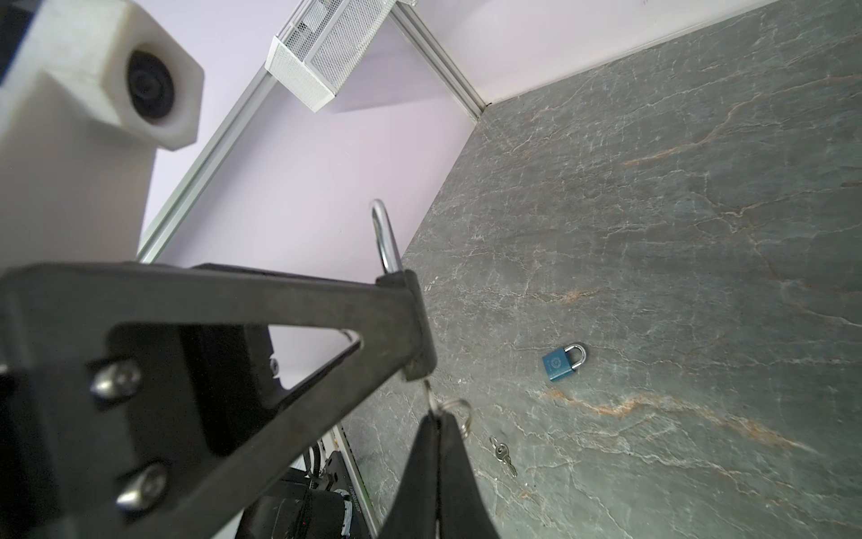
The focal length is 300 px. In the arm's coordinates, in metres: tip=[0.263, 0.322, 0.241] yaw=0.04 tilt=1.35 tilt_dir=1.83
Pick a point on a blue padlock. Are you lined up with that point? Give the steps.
Blue padlock: at (562, 363)
Going straight down, the gripper lands at: (432, 432)
Error right in the picture ~ -0.033 m (as if seen from straight overhead; perspective puts the point's pixel right of the landing spot)
Error up in the picture ~ 0.112 m
Picture right, in the arm's axes = (cos(yaw), sin(yaw)) = (cos(0.04), sin(0.04)) = (0.999, 0.040)
Picture up, in the arm's axes = (-sin(yaw), cos(yaw)) = (-0.040, 0.999)
Move = error right * picture right + error up * picture up = -0.033 * (0.999, 0.040) + 0.112 * (-0.040, 0.999) = (-0.037, 0.111) m
Goal = tip + move = (0.263, 0.322) + (-0.037, 0.111) = (0.226, 0.433) m
Distance to move = sqrt((-0.037)**2 + 0.111**2) = 0.117 m
Lined up (within 0.02 m)? 0.117 >= 0.02, so no
